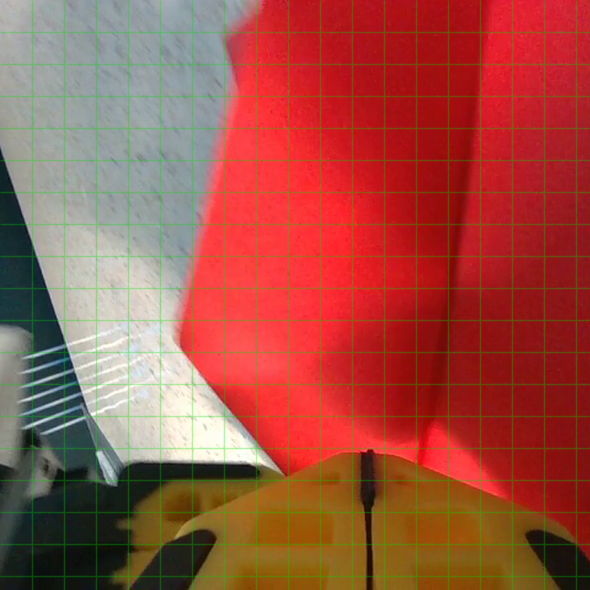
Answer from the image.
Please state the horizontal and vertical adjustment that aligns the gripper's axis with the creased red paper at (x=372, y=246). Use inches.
Right by 0.0 inches; up by 1.7 inches.
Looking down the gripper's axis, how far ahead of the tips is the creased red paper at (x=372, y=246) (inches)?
~0.4 inches.
